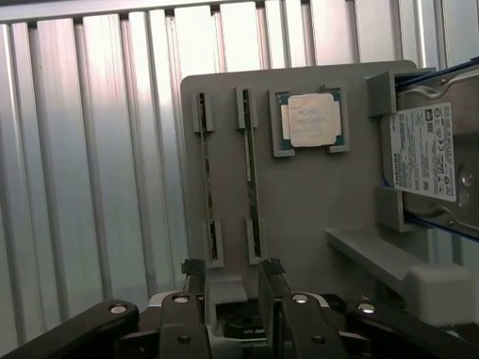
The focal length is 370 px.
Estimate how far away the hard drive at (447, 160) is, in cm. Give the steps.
True span ≈ 10.1 cm
Opposite edges: (447, 73), (447, 228)
Apparent span = 228 - 73 = 155 px
Depth = focal length · true span / apparent span = 370 · 10.1 / 155 = 24.1 cm
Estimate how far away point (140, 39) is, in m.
0.324
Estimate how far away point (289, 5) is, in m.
0.326
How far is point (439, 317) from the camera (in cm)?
18.7
